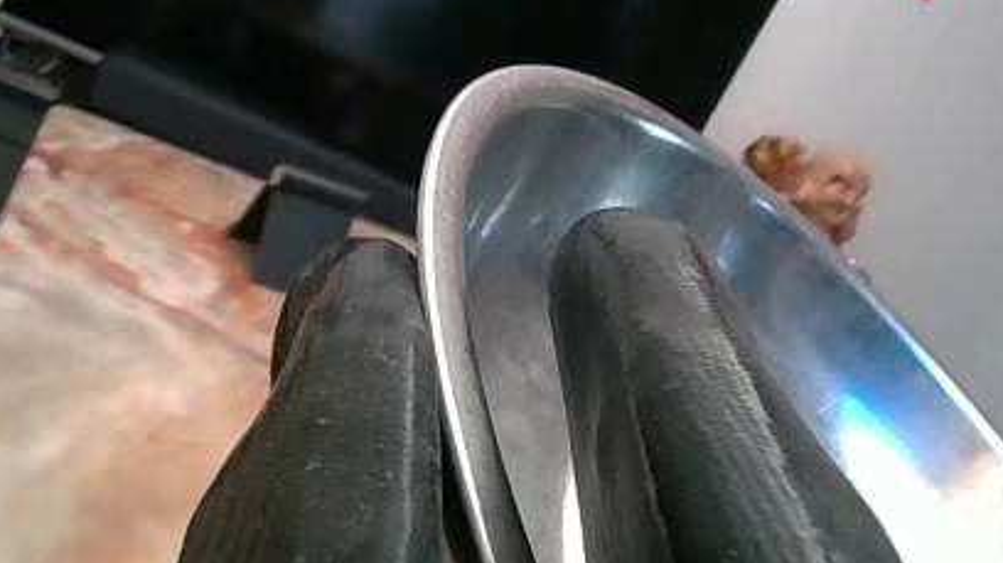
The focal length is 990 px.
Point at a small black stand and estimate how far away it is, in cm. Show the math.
Pixel: (301, 215)
Edges: (254, 279), (326, 180)
Apparent size = √((326 - 254)² + (279 - 180)²) = 122 px
Actual size ≈ 8.7 cm
Depth = focal length × actual size / apparent size = 990 × 8.7 / 122 = 70.6 cm
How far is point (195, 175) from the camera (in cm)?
83.7
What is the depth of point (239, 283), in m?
0.67
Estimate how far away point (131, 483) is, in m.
0.43
